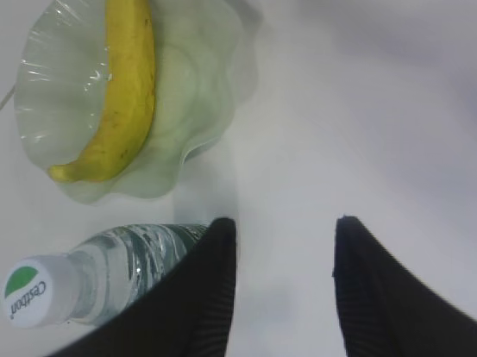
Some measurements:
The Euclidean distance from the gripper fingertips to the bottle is 13.4 centimeters.
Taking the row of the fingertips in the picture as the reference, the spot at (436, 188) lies above it.
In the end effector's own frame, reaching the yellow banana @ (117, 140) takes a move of 13.4 centimeters to the left, 5.7 centimeters down and 22.3 centimeters forward.
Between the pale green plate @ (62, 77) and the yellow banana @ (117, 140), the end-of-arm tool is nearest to the yellow banana.
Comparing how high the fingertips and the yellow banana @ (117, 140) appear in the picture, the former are lower.
